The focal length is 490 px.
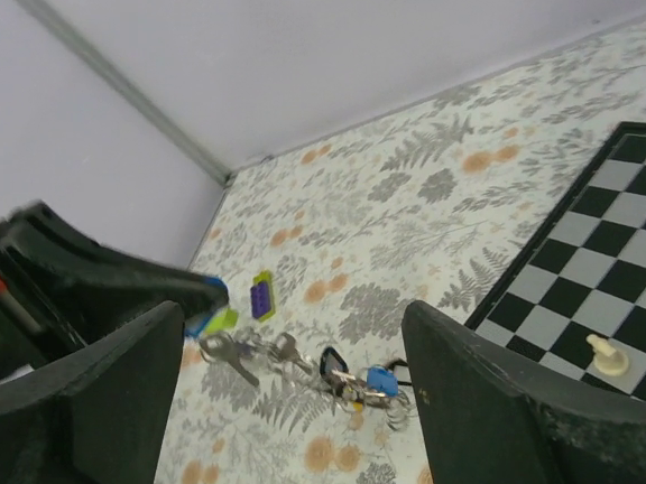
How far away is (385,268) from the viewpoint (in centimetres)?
66.0

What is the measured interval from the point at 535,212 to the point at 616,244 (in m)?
0.114

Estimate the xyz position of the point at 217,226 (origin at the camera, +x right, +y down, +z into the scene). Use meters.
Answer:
(-0.231, -0.033, 1.046)

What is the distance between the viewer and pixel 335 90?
91.5 centimetres

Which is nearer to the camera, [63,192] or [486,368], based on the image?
[486,368]

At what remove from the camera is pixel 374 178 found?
79.6 cm

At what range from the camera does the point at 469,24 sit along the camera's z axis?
0.745m

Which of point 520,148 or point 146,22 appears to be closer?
point 520,148

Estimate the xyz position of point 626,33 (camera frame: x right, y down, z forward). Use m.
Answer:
(0.392, -0.271, 0.651)

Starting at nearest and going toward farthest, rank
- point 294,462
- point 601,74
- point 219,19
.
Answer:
point 294,462, point 601,74, point 219,19

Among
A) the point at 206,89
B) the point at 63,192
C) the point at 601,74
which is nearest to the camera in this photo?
the point at 601,74

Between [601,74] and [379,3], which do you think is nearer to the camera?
[601,74]

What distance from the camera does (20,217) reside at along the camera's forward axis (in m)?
0.250

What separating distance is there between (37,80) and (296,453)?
0.841 metres

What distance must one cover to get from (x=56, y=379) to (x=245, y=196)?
0.980 meters

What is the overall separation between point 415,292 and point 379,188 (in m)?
0.226

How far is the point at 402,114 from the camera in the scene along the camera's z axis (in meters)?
0.861

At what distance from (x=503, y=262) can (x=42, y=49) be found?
0.930 metres

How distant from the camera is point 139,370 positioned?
0.105 metres

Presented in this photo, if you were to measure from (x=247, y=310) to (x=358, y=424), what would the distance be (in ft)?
1.035

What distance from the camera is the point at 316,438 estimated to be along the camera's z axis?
1.834 feet

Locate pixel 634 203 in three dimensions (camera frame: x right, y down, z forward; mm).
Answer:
(296, -37, 478)

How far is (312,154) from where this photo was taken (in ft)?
3.203
